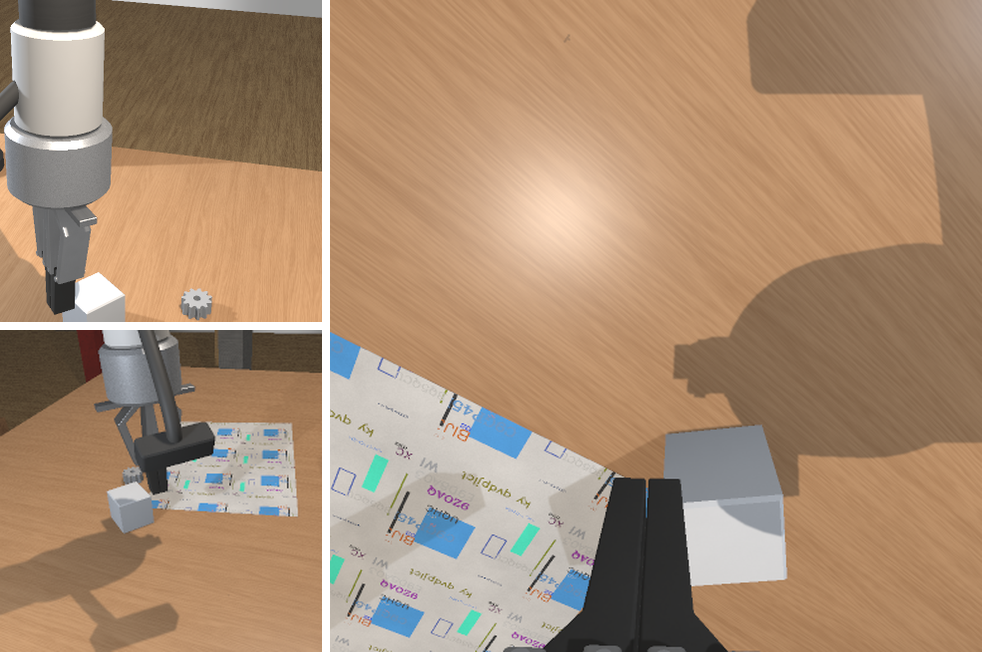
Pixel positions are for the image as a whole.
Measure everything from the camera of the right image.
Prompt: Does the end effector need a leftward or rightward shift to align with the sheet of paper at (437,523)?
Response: left

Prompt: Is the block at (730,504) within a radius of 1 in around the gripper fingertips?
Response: No

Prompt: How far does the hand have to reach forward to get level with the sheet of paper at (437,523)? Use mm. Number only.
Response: 66

